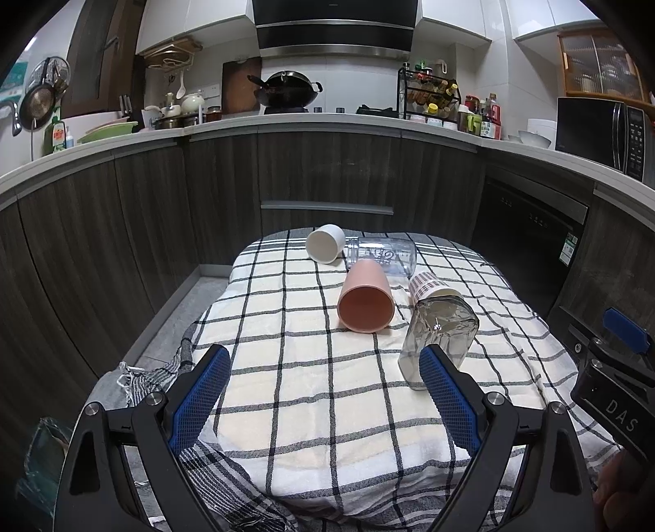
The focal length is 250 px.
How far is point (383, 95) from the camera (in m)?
1.223
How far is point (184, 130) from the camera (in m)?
0.878
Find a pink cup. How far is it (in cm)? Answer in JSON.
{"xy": [366, 296], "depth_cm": 33.5}
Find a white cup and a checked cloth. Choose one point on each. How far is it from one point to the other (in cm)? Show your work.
White cup: pixel (325, 243), depth ~ 47.9 cm
Checked cloth: pixel (310, 393), depth ~ 24.9 cm
Offset across the image ~ 19.0 cm
Depth offset = 47.9 - 24.9 = 23.0 cm
Straight-line distance = sqrt(offset across the image**2 + depth offset**2) = sqrt(19.0**2 + 23.0**2) = 29.8 cm
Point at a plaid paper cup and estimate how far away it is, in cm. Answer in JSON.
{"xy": [428, 286], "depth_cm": 33.0}
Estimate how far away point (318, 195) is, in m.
1.054
